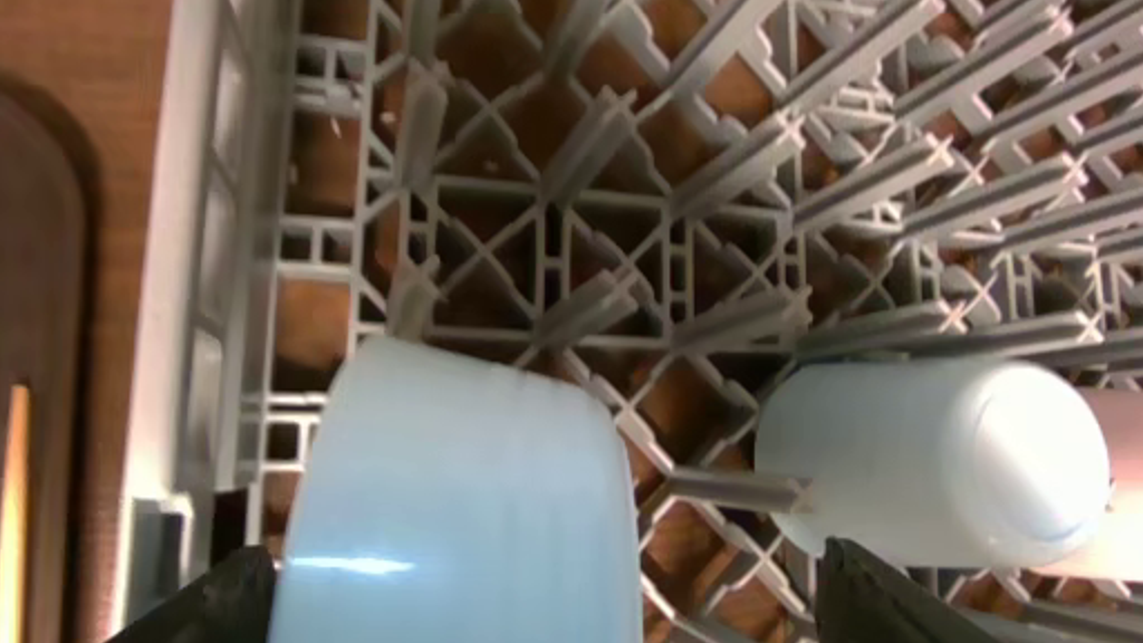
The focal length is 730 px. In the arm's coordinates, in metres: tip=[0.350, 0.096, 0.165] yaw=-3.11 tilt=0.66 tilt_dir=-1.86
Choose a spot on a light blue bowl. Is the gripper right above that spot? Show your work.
Light blue bowl: pixel (452, 545)
Where the gripper would land: (554, 605)
Error right in the image: about -0.015 m
Error up in the image: about 0.009 m
Image right, in the arm's axes = (cos(yaw), sin(yaw)) = (cos(-3.11), sin(-3.11)) = (-1.000, -0.032)
Image up, in the arm's axes = (-sin(yaw), cos(yaw)) = (0.032, -1.000)
Move = error right * image right + error up * image up = -0.015 * (-1.000, -0.032) + 0.009 * (0.032, -1.000) = (0.015, -0.009) m
Goal = tip + move = (0.350, 0.096) + (0.015, -0.009) = (0.365, 0.087) m
Distance to move = sqrt(0.015^2 + (-0.009)^2) = 0.017 m
Lined up (within 0.02 m)? 0.017 < 0.02, so yes
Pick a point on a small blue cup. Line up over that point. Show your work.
Small blue cup: pixel (920, 467)
Where the gripper would land: (554, 605)
Error right in the image: about 0.120 m
Error up in the image: about 0.021 m
Image right, in the arm's axes = (cos(yaw), sin(yaw)) = (cos(-3.11), sin(-3.11)) = (-1.000, -0.032)
Image up, in the arm's axes = (-sin(yaw), cos(yaw)) = (0.032, -1.000)
Move = error right * image right + error up * image up = 0.120 * (-1.000, -0.032) + 0.021 * (0.032, -1.000) = (-0.119, -0.025) m
Goal = tip + move = (0.350, 0.096) + (-0.119, -0.025) = (0.231, 0.071) m
Distance to move = sqrt((-0.119)^2 + (-0.025)^2) = 0.122 m
Lined up already (within 0.02 m)? 0.122 >= 0.02, so no
